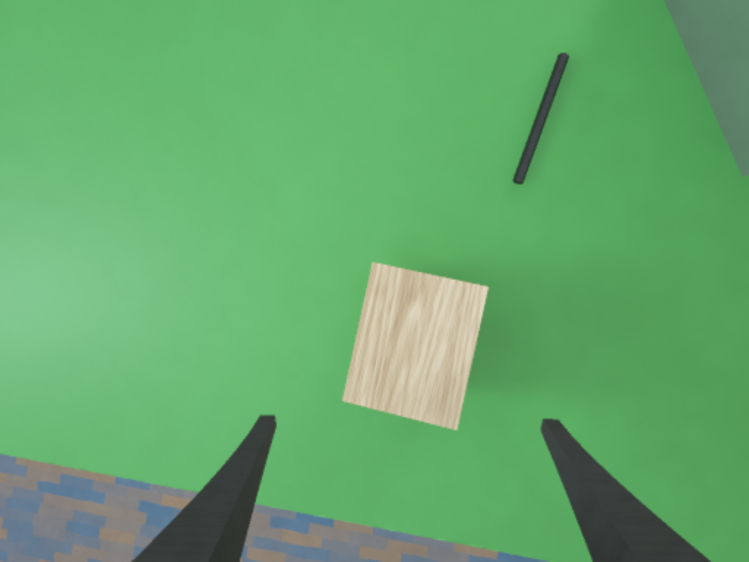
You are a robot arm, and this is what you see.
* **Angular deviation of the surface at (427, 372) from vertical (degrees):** 90 degrees
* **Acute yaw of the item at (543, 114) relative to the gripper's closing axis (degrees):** 71 degrees
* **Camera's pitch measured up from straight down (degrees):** 6 degrees
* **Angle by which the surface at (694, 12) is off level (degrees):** 90 degrees
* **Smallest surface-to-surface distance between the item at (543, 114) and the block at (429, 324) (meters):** 0.067 m
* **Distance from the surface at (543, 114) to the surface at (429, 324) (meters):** 0.148 m
